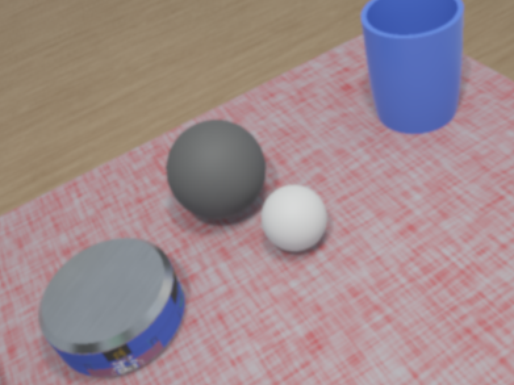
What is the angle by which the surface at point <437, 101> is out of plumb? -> Around 4 deg.
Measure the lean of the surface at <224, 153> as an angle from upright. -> Around 53 deg.
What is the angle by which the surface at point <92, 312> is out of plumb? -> Around 90 deg.
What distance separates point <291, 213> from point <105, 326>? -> Around 12.7 centimetres.
